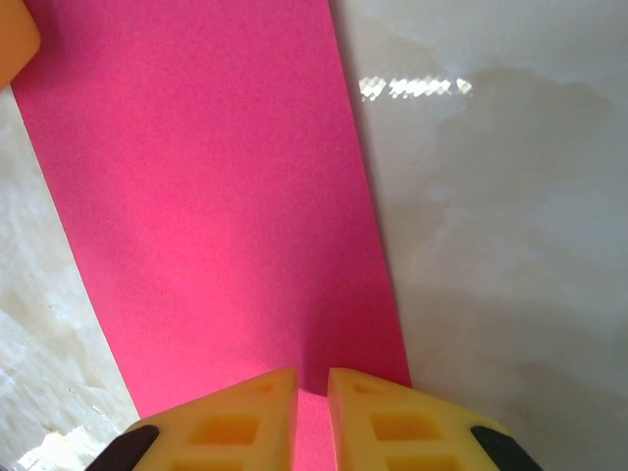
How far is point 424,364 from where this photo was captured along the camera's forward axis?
76 millimetres

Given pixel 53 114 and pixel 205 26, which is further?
pixel 53 114

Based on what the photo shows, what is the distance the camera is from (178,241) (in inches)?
3.82

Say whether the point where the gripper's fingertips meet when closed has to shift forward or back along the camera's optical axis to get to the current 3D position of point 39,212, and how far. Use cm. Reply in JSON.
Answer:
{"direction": "forward", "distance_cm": 3.3}

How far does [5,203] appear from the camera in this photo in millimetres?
135

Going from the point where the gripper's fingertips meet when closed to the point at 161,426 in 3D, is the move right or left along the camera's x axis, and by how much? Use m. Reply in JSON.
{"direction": "left", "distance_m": 0.026}

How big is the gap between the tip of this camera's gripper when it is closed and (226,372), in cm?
2.9

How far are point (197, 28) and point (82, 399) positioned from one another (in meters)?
0.164

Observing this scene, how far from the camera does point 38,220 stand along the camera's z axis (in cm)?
12.8

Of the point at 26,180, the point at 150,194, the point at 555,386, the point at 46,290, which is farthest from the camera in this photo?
the point at 46,290

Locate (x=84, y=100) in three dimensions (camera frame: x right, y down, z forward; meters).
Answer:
(-0.057, -0.035, 0.096)

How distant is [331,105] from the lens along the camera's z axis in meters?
0.066

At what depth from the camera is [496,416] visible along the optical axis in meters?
0.073

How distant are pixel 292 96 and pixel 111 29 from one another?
1.87 inches

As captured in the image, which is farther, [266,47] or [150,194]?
[150,194]

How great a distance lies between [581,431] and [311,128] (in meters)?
0.071

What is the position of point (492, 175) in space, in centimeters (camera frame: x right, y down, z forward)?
(2.7, -1.0, 5.8)

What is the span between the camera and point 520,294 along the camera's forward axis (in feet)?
0.206

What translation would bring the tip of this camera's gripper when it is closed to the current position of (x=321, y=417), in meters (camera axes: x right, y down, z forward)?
(0.001, 0.009, 0.002)

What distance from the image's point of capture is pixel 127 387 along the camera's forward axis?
14.1 cm

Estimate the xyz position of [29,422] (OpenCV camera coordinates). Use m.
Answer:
(-0.159, 0.102, 0.214)

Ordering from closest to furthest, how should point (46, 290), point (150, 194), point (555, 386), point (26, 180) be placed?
point (555, 386) → point (150, 194) → point (26, 180) → point (46, 290)

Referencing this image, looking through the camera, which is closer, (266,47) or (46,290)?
(266,47)

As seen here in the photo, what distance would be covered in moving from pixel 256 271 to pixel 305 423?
0.043 m

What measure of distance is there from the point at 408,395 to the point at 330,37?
66 millimetres

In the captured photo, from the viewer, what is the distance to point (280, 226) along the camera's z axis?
80 millimetres
